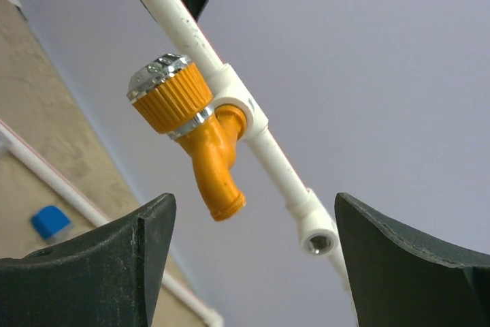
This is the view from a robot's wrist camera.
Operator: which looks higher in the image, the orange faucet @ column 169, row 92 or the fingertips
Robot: the orange faucet @ column 169, row 92
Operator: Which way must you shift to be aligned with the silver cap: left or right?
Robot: left
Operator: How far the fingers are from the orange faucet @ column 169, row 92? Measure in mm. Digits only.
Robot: 67
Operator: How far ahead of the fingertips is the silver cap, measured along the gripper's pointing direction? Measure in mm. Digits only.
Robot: 43
